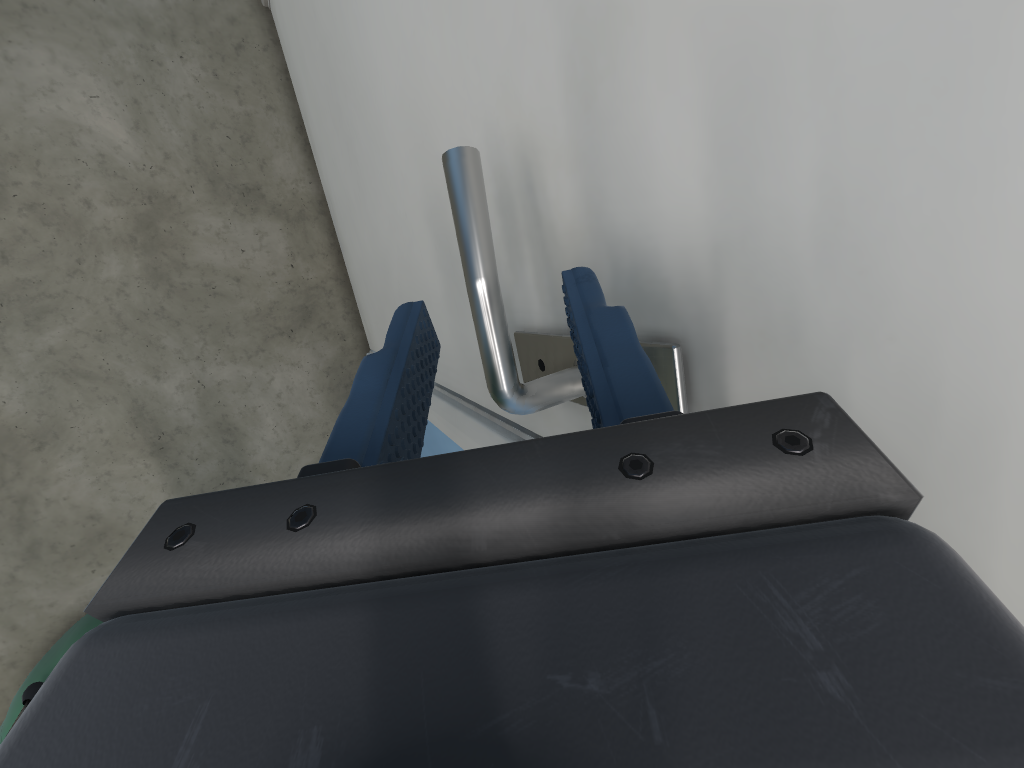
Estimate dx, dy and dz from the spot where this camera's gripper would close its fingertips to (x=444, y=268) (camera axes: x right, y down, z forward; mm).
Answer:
(-60, -85, 263)

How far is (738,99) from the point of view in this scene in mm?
128

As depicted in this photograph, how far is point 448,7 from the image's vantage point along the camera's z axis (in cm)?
26.4

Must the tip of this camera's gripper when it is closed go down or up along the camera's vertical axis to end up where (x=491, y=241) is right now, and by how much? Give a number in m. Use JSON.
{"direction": "up", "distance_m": 0.037}

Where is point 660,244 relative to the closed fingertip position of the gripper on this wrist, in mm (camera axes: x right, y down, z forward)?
(64, -30, 20)

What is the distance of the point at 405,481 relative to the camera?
67 mm

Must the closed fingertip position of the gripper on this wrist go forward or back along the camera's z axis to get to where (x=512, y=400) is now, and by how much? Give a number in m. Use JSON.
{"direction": "forward", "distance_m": 0.053}

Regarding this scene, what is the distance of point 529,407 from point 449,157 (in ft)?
0.381

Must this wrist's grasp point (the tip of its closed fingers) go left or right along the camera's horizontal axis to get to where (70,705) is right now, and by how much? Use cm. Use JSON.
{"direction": "left", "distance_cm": 4.6}

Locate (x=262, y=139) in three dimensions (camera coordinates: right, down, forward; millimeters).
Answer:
(-574, -562, 987)

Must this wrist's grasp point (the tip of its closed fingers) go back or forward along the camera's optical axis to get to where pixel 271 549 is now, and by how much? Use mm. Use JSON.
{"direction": "back", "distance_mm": 88}

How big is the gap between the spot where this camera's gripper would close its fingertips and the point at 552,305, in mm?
112

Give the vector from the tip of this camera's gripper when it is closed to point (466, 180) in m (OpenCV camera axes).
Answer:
(-0.014, -0.060, 0.031)

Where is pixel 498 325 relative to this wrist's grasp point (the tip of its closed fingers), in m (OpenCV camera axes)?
(-0.001, 0.000, 0.042)

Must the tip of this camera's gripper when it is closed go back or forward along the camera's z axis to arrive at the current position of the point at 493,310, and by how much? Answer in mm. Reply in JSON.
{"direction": "forward", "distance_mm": 40}

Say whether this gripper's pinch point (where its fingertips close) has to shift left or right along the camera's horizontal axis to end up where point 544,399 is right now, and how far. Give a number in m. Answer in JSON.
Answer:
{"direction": "right", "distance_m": 0.021}

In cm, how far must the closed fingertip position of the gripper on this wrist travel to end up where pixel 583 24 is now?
12.6

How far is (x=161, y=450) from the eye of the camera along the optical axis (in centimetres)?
98.9
